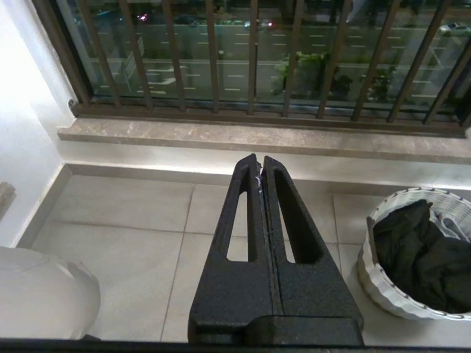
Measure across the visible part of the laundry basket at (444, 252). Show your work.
Physical size ≈ 37.5 cm
Edge pixels: (417, 319), (467, 200)
Apparent size = √((467 - 417)² + (319 - 200)²) = 129 px
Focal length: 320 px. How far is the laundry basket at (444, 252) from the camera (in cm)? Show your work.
Distance = focal length × physical size / apparent size = 320 × 37.5 / 129 = 93.0 cm
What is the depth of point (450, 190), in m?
1.289
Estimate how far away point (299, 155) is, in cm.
124.5
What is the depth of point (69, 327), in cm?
50.2
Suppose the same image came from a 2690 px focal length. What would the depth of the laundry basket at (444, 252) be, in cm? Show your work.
Distance = focal length × physical size / apparent size = 2690 × 37.5 / 129 = 782.0 cm
